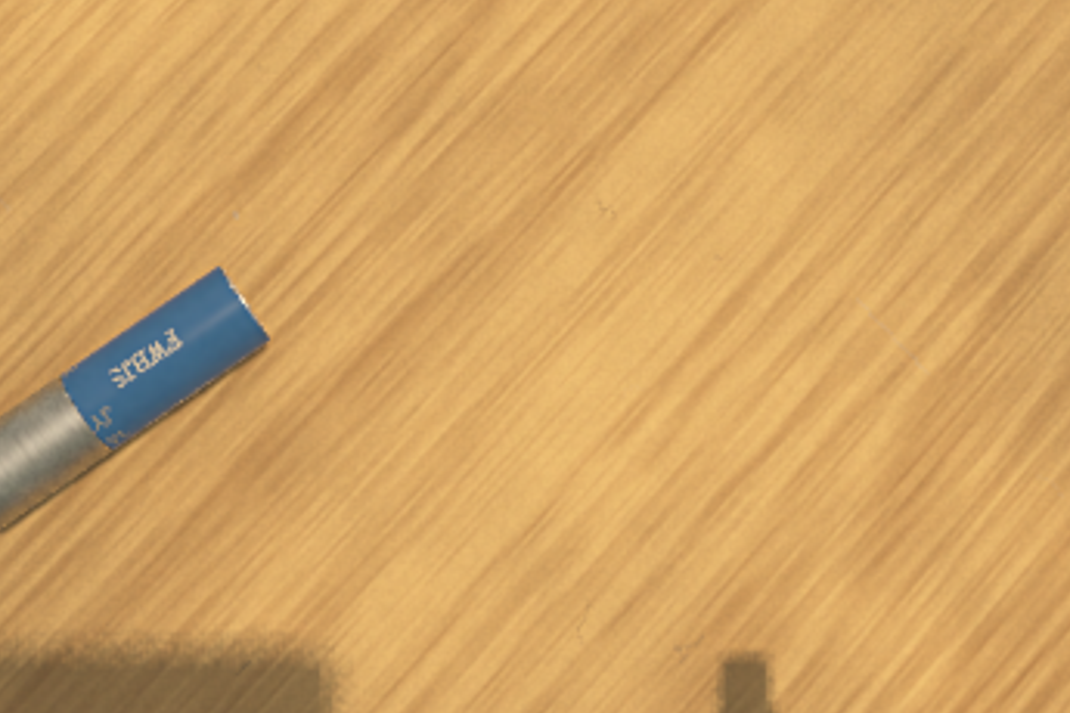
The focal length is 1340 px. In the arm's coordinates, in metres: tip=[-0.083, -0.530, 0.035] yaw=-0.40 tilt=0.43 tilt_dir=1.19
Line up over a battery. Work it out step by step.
Battery: at (107, 398)
Where the gripper would land: (457, 574)
Error right in the picture ~ -0.052 m
Error up in the picture ~ 0.027 m
Picture right, in the arm's axes = (cos(yaw), sin(yaw)) = (cos(-0.40), sin(-0.40)) = (0.921, -0.389)
Picture up, in the arm's axes = (-sin(yaw), cos(yaw)) = (0.389, 0.921)
Move = error right * picture right + error up * picture up = -0.052 * (0.921, -0.389) + 0.027 * (0.389, 0.921) = (-0.037, 0.045) m
Target = tip + move = (-0.083, -0.530) + (-0.037, 0.045) = (-0.120, -0.485) m
Length of the move = sqrt((-0.037)**2 + 0.045**2) = 0.058 m
Lined up before moving (within 0.02 m)? 0.058 >= 0.02, so no
